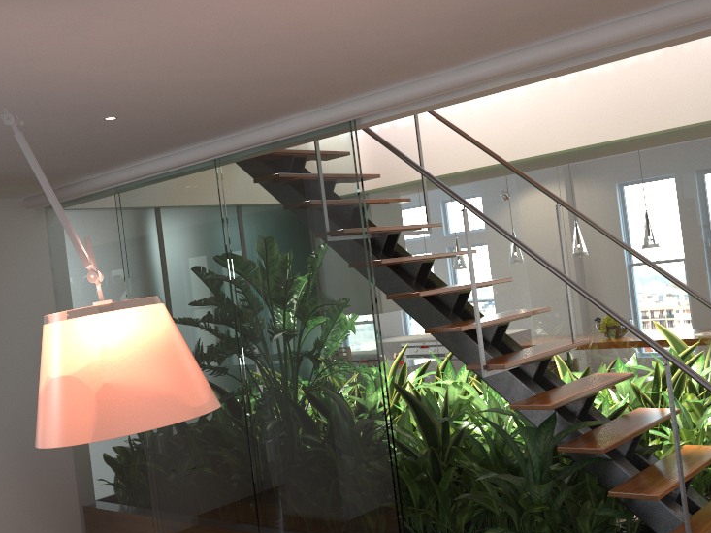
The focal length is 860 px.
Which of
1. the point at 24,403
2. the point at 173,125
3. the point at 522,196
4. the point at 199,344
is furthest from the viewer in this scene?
the point at 522,196

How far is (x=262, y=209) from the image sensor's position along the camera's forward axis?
161 inches

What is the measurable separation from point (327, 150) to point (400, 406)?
2329 mm

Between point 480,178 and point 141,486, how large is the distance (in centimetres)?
309

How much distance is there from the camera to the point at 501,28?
8.85ft

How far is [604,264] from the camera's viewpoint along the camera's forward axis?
5578 mm

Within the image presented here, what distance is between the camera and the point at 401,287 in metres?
4.20

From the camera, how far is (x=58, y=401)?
1.58 metres

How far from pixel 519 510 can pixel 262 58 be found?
2066 mm

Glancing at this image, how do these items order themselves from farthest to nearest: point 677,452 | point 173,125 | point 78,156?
point 78,156 > point 173,125 > point 677,452

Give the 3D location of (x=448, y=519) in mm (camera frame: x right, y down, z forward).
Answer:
(413, 1122, 3802)

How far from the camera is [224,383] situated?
14.4 ft

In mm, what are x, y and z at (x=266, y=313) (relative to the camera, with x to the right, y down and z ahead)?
(-424, 224, 4124)

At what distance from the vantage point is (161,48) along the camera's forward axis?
2508 mm

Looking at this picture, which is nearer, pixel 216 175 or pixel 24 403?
pixel 216 175

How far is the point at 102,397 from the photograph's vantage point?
1558 mm

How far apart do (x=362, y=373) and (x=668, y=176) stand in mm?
2637

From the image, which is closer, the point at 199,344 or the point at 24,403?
the point at 199,344

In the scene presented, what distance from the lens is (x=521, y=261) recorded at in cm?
600

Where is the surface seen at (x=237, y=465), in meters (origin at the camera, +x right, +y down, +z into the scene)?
(-0.59, 1.00, 4.36)

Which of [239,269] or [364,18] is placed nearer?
[364,18]

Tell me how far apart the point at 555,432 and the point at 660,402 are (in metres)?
1.13

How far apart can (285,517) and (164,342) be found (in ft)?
8.87
